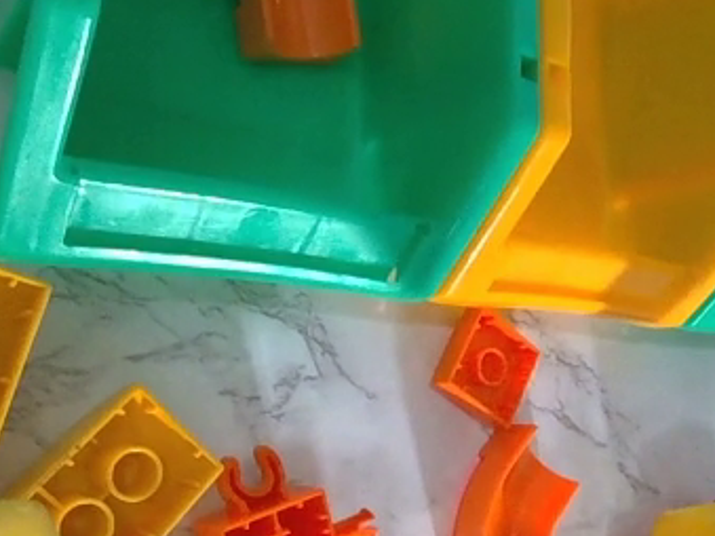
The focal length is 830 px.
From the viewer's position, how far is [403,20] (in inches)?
10.29

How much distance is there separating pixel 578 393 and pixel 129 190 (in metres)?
0.20

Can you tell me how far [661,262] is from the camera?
0.941ft

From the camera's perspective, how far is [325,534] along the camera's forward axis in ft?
0.75

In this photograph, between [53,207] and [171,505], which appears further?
[171,505]

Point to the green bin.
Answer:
(79,104)

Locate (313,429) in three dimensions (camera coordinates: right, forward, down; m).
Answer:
(-0.013, 0.257, 0.050)

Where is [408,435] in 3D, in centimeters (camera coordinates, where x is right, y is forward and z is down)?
(1.7, 27.4, 5.6)

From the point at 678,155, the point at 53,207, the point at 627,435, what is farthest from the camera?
the point at 627,435

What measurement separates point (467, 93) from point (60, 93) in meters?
0.11

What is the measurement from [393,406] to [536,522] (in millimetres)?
66

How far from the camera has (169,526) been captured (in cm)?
20.7

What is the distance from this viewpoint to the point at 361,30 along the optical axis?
0.28 m

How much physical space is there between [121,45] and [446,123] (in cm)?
9.3

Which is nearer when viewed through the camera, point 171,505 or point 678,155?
point 171,505

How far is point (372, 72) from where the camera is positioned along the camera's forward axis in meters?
0.27

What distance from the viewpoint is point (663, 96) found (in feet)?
1.04

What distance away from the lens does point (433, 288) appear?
24.5 centimetres
